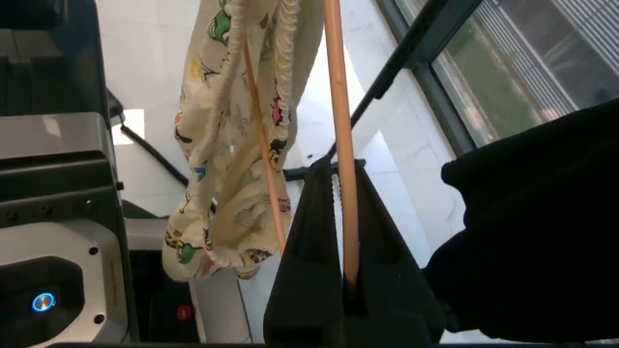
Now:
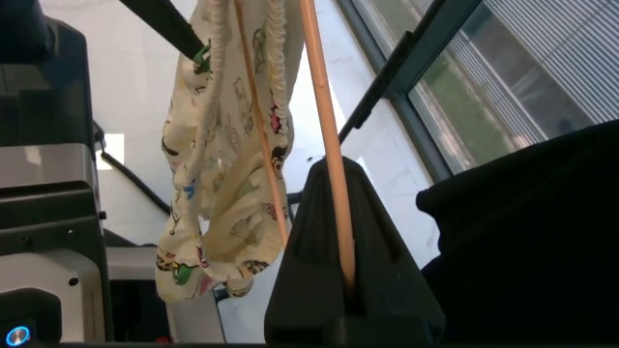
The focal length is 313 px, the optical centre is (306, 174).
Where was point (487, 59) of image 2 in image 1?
[520, 23]
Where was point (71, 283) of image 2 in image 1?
[91, 252]
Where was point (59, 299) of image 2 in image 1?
[80, 267]
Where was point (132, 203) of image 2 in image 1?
[151, 176]
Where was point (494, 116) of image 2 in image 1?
[522, 87]
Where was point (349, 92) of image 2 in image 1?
[369, 63]
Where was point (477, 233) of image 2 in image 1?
[505, 208]
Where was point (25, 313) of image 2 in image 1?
[49, 280]
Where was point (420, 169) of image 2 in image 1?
[442, 143]
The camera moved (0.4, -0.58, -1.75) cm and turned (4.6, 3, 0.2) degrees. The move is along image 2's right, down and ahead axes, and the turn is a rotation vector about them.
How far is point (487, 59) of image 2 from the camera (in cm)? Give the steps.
In image 1: (520, 23)
Lens distortion: small
With the camera's turn undone = (520, 23) rotated by (-4.6, -3, -0.2) degrees = (490, 57)
Parallax in x = 490 - 487 = 3 px, too small to triangulate
Depth: about 137.7 cm
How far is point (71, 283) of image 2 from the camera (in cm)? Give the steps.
In image 1: (91, 252)
Lens distortion: small
With the camera's turn undone = (91, 252) rotated by (-4.6, -3, -0.2) degrees = (61, 284)
Parallax in x = 61 - 71 = -10 px
Pixels from centre = 61 - 306 = -245 px
Depth = (focal length * move right - pixels from centre * move ahead) / parallax = (313 * 0.4 - (-245) * (-1.75)) / (-10) = (125.2 - 428.75) / (-10) = -303.55 / (-10) = 30.4 cm
